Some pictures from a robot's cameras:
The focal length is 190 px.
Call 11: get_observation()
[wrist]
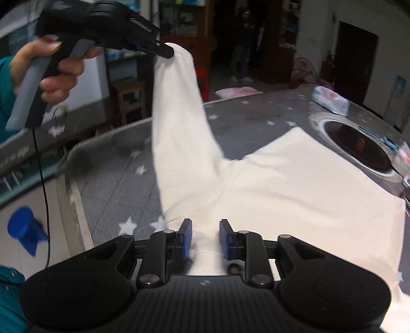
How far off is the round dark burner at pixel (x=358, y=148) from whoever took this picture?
The round dark burner at pixel (x=358, y=148) sits about 0.360 m away.

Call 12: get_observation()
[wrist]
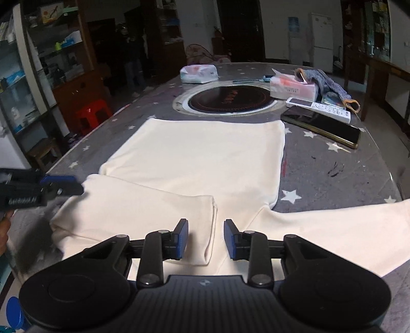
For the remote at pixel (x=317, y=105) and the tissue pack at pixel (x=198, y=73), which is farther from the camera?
The tissue pack is farther.

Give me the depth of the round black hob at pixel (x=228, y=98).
Its depth is about 0.481 m.

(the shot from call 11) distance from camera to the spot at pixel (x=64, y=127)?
It's about 1.153 m away.

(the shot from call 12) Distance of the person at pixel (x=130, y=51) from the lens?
That's 2.626 m.

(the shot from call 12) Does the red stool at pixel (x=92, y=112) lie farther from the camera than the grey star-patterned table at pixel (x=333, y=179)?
yes

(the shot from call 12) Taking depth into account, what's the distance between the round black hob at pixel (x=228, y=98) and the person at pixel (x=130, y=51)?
roughly 3.238 m

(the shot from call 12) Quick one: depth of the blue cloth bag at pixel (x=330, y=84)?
That's 0.370 m.

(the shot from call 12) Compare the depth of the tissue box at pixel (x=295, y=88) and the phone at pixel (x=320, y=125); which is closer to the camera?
The phone is the nearer one.

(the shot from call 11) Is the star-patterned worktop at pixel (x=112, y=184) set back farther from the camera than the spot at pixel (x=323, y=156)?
no

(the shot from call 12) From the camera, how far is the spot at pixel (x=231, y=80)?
0.609 m from the camera.

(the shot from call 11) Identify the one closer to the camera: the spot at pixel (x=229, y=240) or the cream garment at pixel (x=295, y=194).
The nearer one is the spot at pixel (x=229, y=240).

